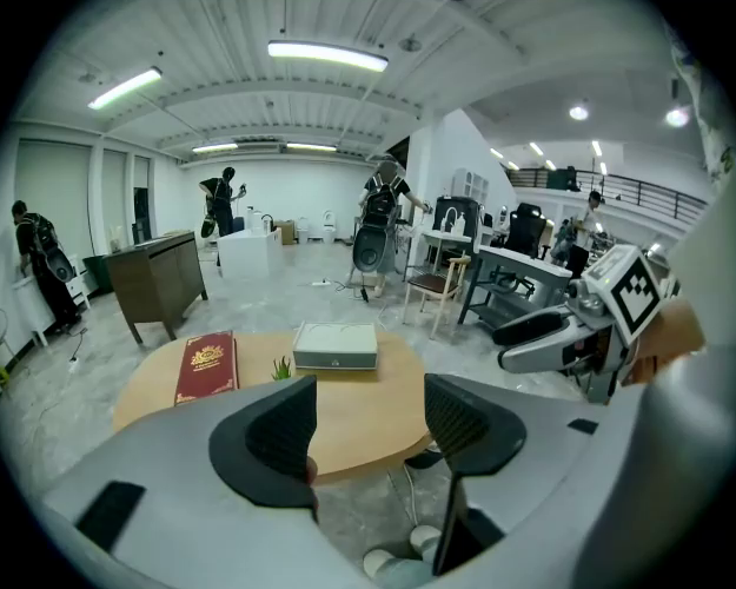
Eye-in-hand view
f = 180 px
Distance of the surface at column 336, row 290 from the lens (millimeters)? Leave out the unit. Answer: 2140
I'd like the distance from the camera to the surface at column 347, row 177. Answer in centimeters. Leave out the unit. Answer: 470.0
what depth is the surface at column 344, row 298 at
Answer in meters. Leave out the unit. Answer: 1.958
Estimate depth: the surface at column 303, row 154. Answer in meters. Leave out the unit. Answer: 3.939
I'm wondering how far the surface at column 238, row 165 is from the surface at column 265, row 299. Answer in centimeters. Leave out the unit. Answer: 471.3
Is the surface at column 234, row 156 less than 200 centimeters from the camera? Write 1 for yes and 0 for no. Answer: 0
